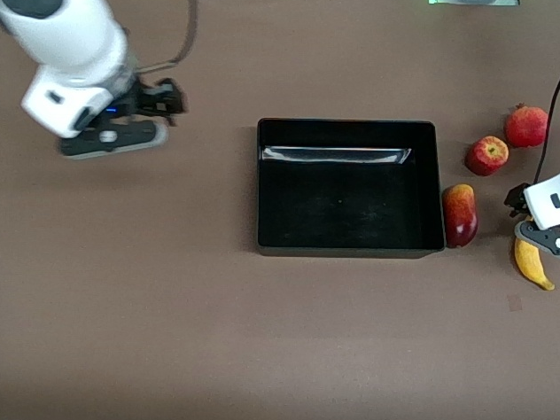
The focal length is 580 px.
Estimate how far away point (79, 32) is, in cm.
52.4
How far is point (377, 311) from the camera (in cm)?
104.2
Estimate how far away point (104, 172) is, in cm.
112.5
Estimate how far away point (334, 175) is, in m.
1.122
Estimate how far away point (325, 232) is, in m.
1.085
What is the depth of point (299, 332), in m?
1.030
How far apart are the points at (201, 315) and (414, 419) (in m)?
0.404
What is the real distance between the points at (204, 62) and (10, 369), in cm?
69.6
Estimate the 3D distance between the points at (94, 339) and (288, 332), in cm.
34.5
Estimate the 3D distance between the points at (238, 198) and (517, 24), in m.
0.710
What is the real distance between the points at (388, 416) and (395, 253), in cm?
28.4
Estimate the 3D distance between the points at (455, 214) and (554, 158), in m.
0.267
